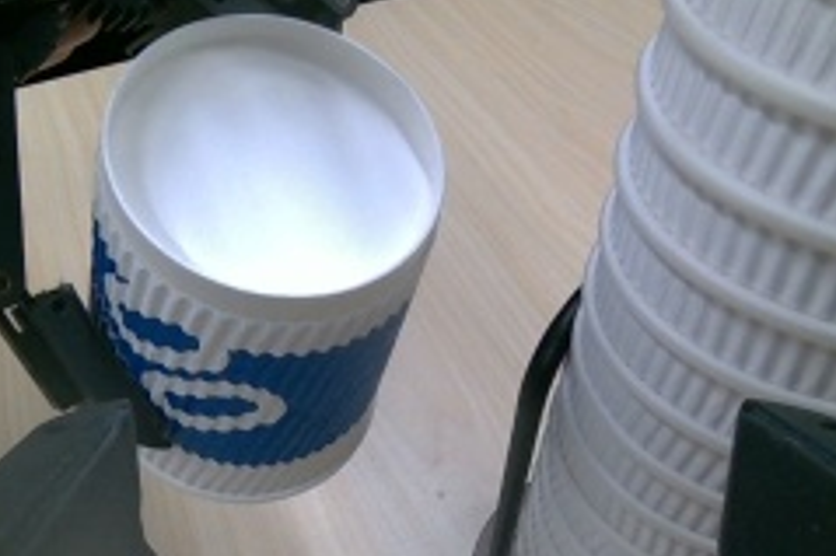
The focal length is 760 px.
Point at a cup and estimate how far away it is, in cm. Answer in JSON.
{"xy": [267, 166], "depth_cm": 13.1}
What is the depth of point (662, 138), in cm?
11.3
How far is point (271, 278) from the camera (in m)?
0.123
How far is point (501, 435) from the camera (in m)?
0.312
